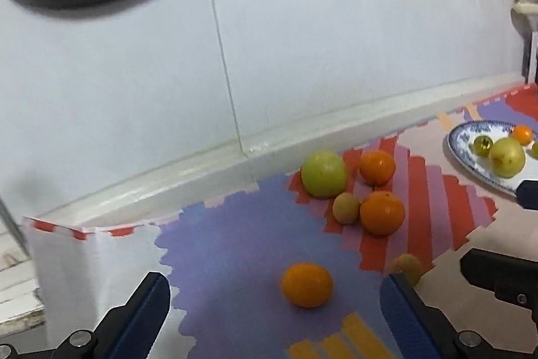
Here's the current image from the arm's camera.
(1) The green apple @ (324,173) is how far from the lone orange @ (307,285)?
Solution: 13.2 cm.
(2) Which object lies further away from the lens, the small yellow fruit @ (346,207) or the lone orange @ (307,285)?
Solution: The small yellow fruit.
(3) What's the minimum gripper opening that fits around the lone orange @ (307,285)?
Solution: 3.8 cm.
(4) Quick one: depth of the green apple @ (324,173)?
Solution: 30.4 cm.
